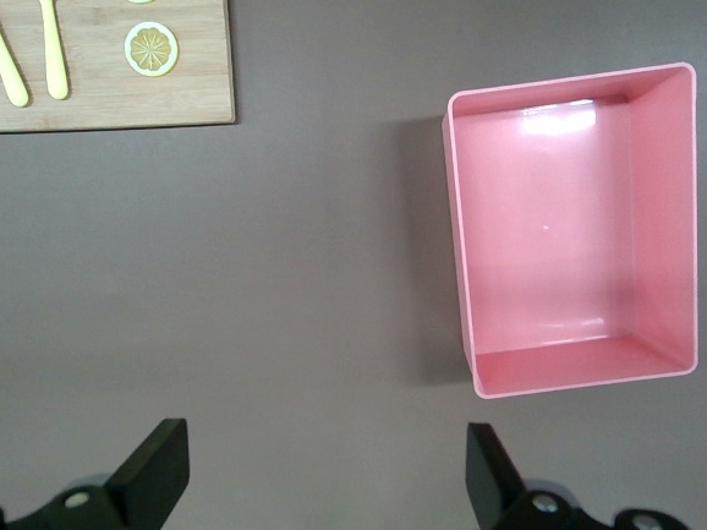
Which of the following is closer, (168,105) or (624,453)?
(168,105)

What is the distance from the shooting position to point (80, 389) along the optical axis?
2.038 feet

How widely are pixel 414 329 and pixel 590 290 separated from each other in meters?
0.227

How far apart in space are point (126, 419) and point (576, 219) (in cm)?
63.1

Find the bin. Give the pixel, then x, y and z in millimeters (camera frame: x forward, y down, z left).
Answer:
(580, 233), at (575, -39, -280)

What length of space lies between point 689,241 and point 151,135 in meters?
0.613

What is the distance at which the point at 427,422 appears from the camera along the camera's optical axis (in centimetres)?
62.4

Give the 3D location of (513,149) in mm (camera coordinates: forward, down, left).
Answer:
(560, -138, -191)

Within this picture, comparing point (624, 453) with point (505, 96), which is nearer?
point (505, 96)

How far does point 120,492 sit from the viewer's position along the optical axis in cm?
11.5

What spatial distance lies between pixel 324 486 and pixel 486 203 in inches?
16.92

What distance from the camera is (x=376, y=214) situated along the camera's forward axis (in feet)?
1.895

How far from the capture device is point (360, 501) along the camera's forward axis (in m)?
0.645

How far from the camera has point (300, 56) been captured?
0.546 meters

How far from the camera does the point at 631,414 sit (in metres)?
0.616

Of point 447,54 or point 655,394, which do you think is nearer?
point 447,54

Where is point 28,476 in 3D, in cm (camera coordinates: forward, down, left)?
(64.6, 28.6, 43.9)

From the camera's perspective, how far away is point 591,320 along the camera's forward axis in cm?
59.4
